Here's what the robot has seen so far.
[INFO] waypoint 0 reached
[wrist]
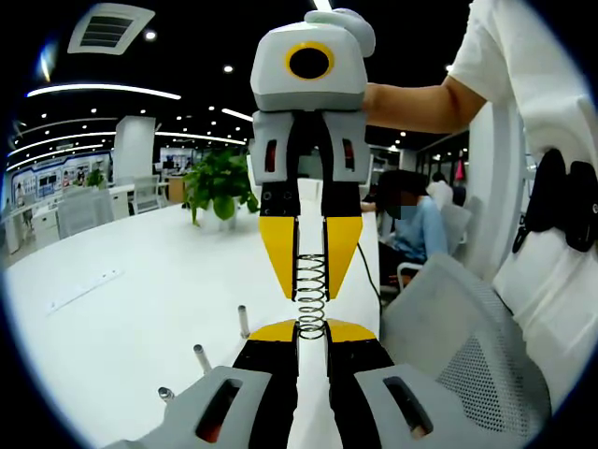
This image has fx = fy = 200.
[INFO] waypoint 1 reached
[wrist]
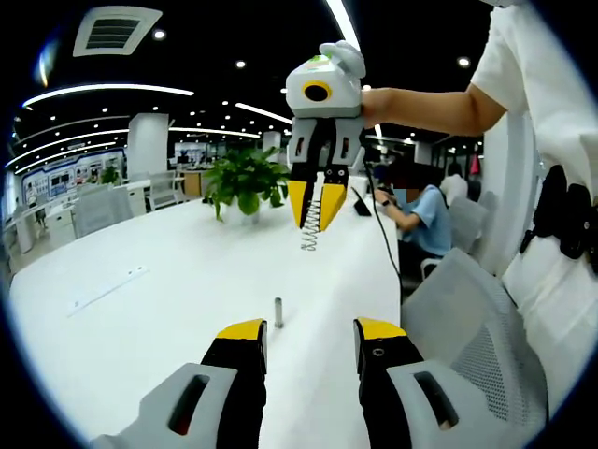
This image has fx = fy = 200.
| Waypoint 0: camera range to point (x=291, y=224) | 0.11 meters |
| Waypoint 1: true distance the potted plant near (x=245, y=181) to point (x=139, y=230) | 0.53 meters |
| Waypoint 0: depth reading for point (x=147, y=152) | 3.92 meters |
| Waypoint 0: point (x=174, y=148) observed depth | 4.96 meters |
